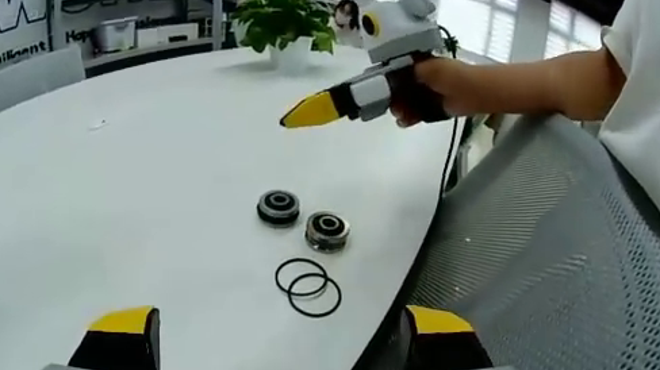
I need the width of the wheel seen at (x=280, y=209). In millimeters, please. 42mm
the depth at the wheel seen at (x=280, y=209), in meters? 0.286m
